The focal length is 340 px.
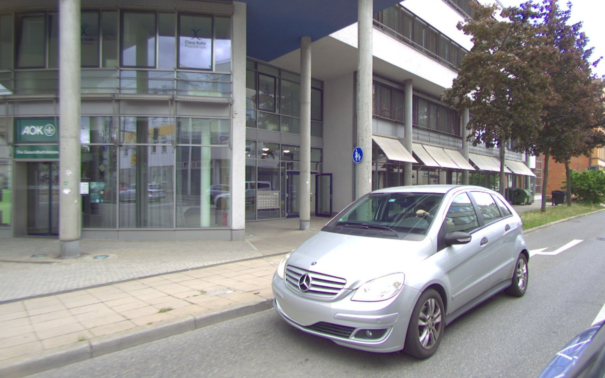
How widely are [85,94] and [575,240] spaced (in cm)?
1503

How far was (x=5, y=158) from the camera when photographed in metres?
10.2

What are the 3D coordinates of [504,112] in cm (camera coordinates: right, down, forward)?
(824, -303, 1392)

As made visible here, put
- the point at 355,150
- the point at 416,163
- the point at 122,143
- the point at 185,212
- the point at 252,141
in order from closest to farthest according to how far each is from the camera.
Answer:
the point at 355,150 < the point at 122,143 < the point at 185,212 < the point at 252,141 < the point at 416,163

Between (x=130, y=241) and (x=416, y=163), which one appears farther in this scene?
(x=416, y=163)

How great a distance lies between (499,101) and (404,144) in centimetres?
470

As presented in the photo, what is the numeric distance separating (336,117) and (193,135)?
8.18 m

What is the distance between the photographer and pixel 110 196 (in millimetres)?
10453

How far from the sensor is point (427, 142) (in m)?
19.9

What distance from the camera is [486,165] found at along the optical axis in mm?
23610

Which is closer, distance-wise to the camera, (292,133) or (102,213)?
(102,213)

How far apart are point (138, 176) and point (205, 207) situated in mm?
3010

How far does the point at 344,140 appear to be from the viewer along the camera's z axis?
55.9ft

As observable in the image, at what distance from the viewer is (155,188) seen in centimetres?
1048

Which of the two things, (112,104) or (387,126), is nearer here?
(112,104)

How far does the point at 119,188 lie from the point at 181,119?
8.71 feet

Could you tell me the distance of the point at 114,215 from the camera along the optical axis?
33.4ft

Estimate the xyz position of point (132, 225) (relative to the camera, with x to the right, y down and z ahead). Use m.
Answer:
(-5.22, 1.08, 10.31)

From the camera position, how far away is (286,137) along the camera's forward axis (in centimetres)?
1631

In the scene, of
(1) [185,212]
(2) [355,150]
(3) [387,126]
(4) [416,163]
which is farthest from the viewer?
(4) [416,163]

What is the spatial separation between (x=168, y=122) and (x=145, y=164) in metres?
1.43

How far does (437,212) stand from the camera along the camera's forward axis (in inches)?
157

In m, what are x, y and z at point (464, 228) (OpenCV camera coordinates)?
(2.05, 0.48, 4.32)
